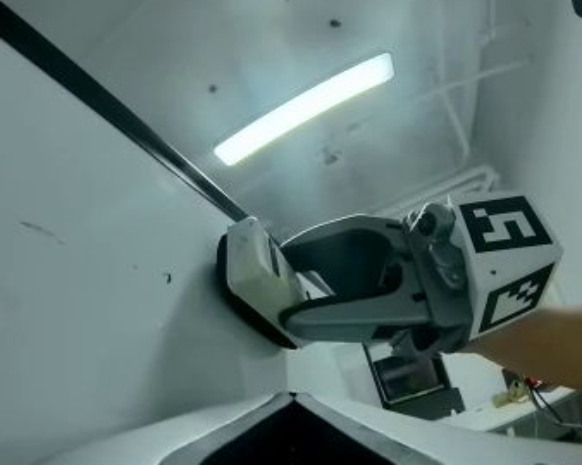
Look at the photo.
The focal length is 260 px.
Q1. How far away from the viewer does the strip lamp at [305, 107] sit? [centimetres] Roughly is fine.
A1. 149

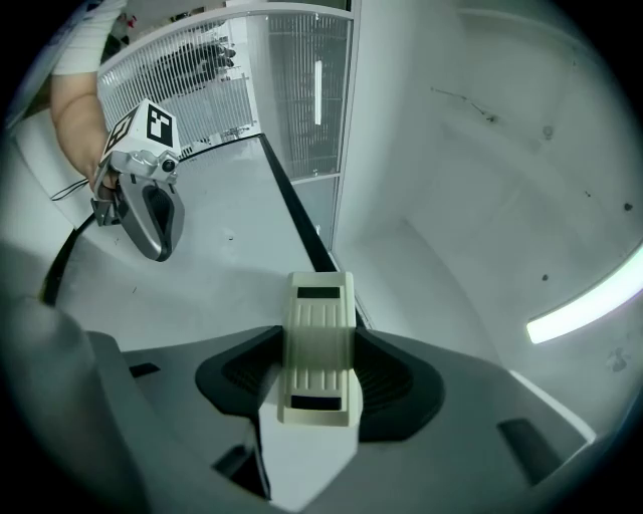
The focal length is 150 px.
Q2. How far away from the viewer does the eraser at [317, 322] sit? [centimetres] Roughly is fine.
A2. 10

